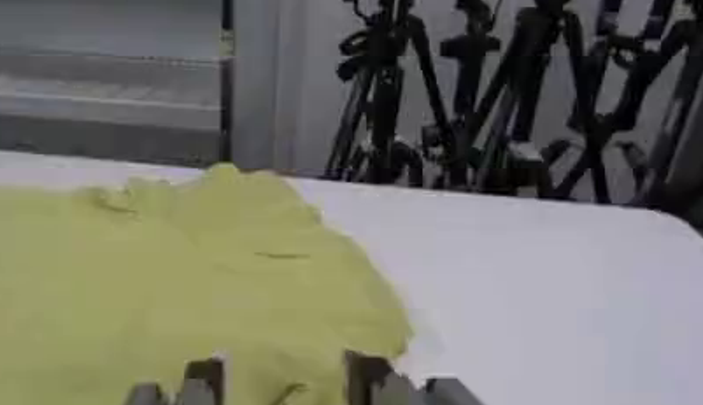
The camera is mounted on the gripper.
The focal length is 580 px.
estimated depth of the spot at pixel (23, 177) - 48.0 cm
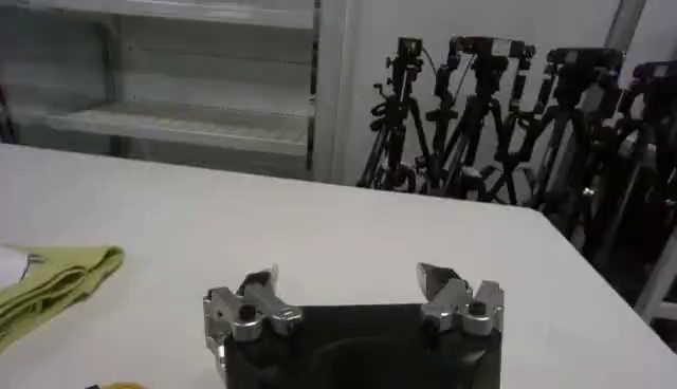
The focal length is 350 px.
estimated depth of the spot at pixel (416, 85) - 149.0 cm
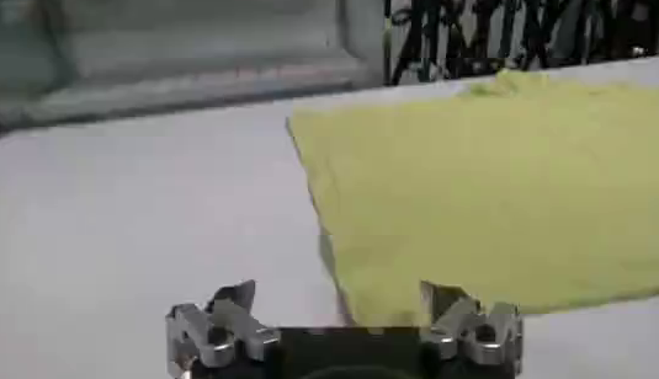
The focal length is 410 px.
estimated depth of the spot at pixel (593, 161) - 41.1 cm
